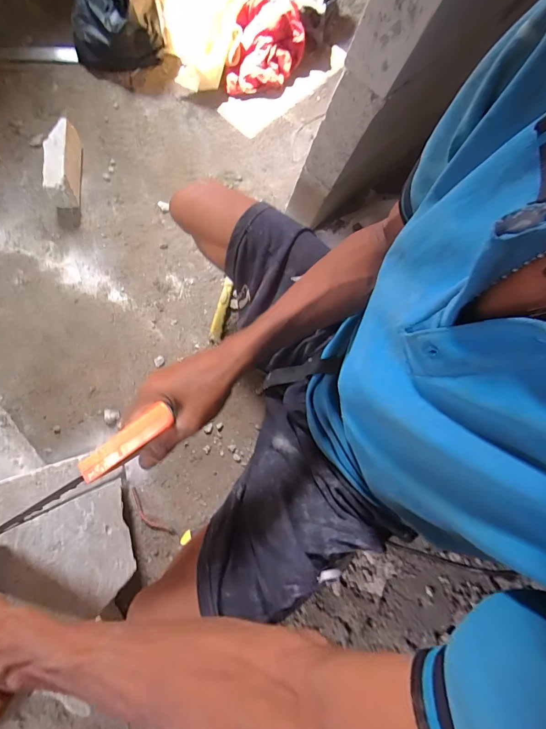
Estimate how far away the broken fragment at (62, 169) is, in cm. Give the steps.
Edges: (63, 117), (61, 209)
True size ≈ 21.4 cm
Apparent size = sqrt((63 - 61)^2 + (209 - 117)^2) = 92 px
Focal length ≈ 360 px
Distance from the camera = focal length * true size / apparent size = 360 * 21.4 / 92 = 83.7 cm
